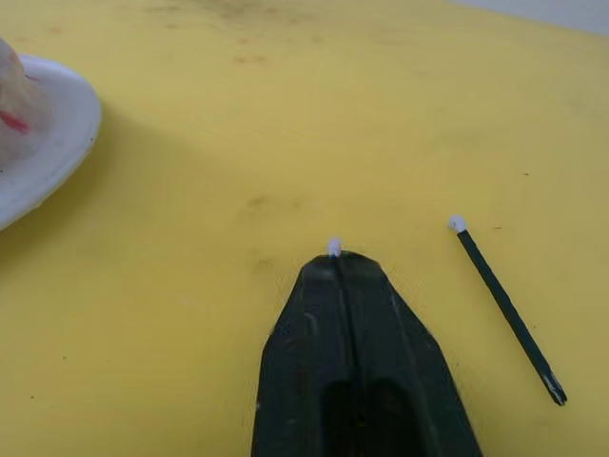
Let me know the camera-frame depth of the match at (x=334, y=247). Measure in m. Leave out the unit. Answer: 0.113
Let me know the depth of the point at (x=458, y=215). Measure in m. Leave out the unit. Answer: 0.126
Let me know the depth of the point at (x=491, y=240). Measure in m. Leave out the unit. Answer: 0.121
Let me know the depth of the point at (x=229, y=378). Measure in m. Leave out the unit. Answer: 0.086
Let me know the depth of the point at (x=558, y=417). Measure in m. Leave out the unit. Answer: 0.085
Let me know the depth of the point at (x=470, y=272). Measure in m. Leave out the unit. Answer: 0.111
